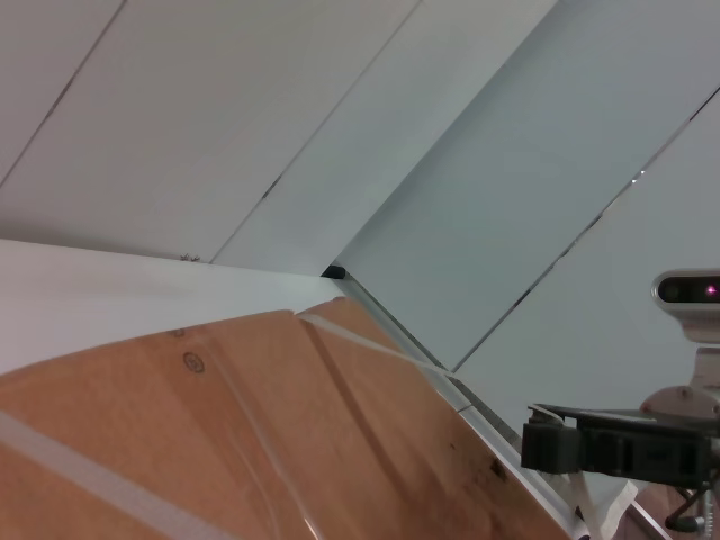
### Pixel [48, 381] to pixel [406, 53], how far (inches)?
26.0 inches

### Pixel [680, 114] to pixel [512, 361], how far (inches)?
19.6 inches

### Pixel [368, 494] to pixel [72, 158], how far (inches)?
19.2 inches

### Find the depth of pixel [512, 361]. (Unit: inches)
48.8 inches

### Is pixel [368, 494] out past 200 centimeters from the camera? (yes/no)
no

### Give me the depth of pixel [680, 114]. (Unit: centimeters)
112.4 centimeters

